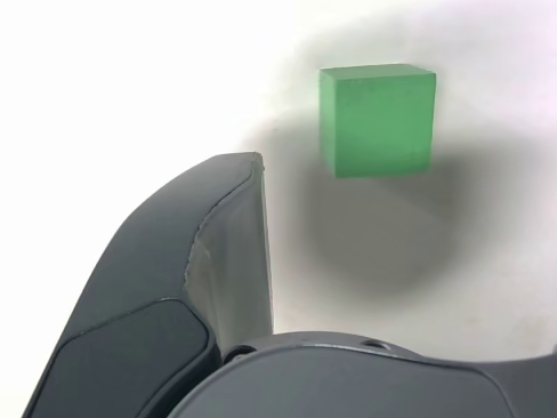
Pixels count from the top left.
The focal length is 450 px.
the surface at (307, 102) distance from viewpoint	21 centimetres.
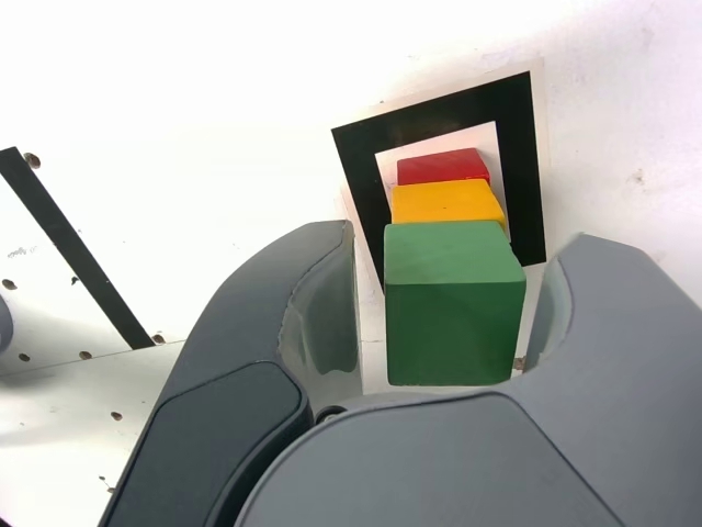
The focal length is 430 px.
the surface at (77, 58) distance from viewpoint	21 centimetres.
